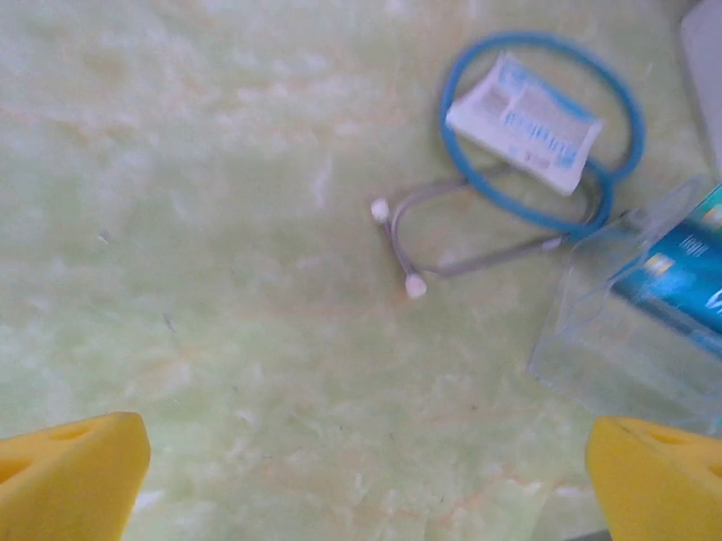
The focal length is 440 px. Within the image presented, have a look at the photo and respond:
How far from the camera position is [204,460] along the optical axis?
224 mm

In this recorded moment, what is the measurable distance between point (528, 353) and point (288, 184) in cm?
18.7

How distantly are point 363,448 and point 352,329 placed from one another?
0.066 meters

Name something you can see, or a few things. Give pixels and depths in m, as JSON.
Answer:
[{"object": "credit cards", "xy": [677, 276], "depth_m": 0.235}]

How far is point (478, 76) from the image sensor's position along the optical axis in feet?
1.134

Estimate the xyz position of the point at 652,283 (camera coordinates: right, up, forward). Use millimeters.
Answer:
(160, -7, 241)

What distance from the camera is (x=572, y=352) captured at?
0.940 feet

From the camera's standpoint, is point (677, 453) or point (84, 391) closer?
point (677, 453)

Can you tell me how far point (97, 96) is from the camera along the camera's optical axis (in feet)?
0.909

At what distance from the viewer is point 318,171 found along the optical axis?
11.48 inches

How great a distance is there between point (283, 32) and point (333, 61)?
1.67 inches

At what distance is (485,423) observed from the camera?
0.854ft

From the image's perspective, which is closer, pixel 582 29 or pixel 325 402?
pixel 325 402

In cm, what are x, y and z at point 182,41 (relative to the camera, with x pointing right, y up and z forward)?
(-12.3, 15.8, 30.3)

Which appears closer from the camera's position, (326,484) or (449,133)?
(326,484)

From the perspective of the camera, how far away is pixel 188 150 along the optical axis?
278mm

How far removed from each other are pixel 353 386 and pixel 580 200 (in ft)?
0.721

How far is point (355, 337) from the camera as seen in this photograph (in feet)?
0.857
